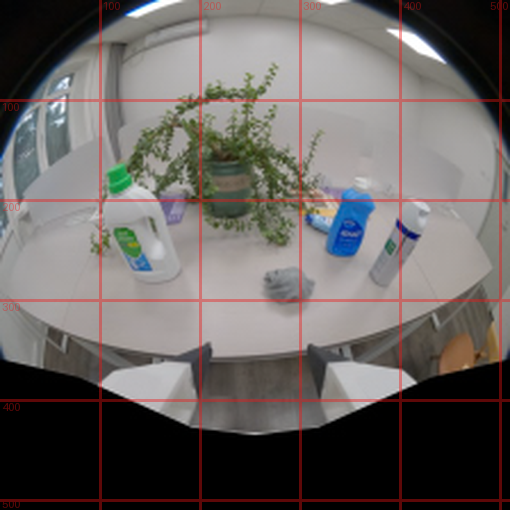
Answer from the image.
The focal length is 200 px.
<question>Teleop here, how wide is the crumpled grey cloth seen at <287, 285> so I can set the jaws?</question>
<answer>8.7cm</answer>
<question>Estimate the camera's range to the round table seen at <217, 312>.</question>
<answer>35.4cm</answer>
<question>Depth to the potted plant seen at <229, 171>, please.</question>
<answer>44.3cm</answer>
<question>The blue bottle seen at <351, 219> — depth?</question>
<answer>38.2cm</answer>
